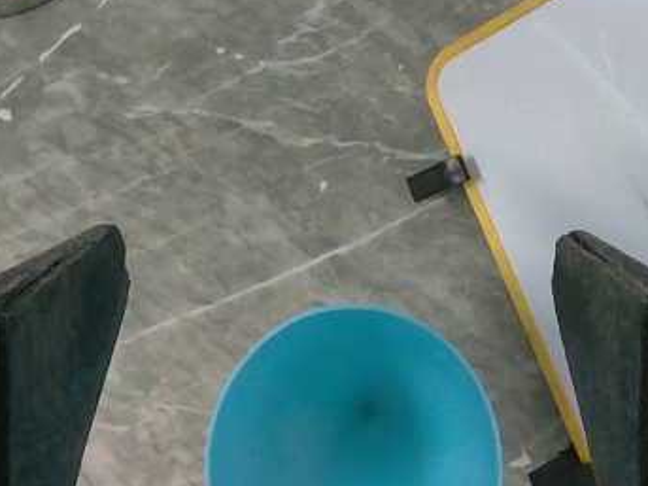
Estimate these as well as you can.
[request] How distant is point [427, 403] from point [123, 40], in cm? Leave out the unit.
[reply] 25.8
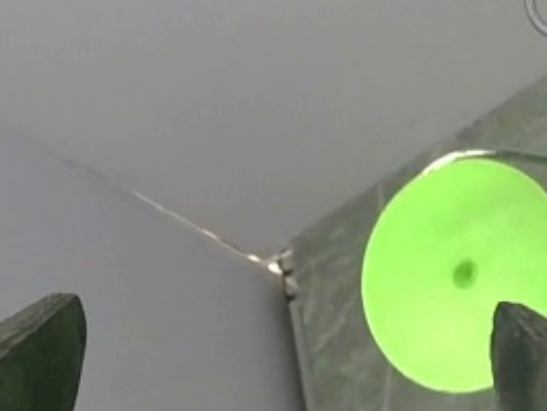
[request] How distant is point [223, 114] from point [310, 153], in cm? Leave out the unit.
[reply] 9.8
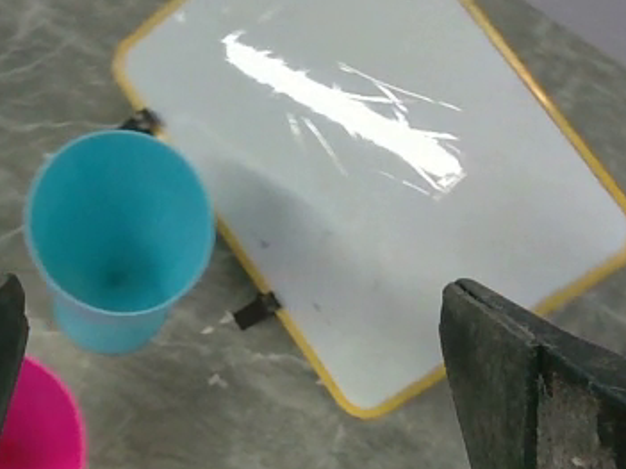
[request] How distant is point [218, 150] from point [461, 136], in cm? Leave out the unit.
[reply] 15.4
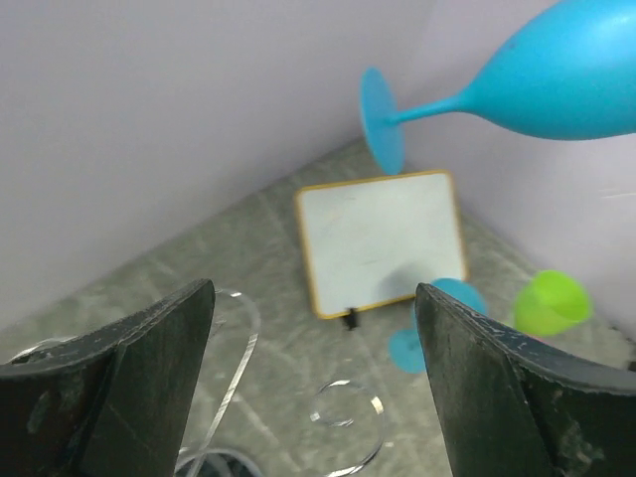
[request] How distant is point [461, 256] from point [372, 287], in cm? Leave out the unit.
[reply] 19.2
